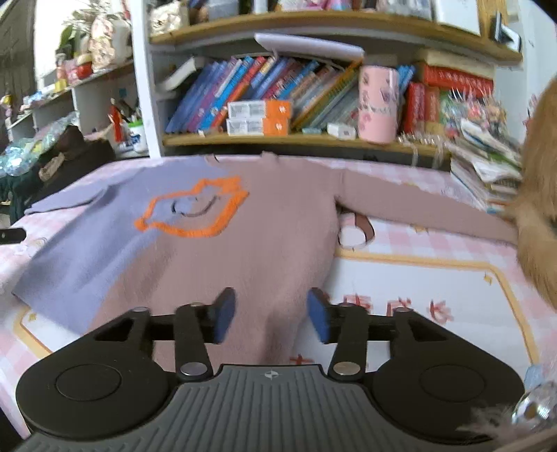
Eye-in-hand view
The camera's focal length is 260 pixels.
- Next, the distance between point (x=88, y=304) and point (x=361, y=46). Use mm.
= 731
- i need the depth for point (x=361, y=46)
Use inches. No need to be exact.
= 20
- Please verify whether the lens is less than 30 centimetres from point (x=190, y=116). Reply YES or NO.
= NO
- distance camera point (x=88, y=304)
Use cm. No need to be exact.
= 19
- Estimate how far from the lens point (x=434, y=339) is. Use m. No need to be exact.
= 0.07
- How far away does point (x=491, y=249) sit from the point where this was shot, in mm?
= 236
